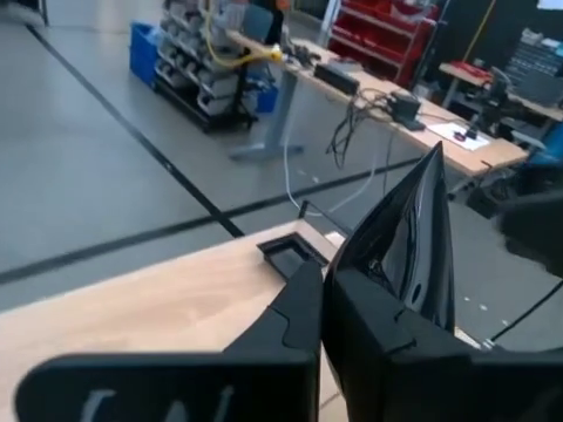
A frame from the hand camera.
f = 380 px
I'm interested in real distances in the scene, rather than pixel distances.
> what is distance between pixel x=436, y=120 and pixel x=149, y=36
2.50 m
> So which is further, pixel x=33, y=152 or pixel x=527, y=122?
Pixel x=527, y=122
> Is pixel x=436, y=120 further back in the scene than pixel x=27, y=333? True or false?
True
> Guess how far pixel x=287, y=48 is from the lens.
2.34 m
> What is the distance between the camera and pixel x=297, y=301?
0.08 m
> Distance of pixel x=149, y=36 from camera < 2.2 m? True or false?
False
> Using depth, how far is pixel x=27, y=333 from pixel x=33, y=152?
2.22 m
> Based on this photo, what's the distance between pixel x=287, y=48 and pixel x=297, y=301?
2.48 m
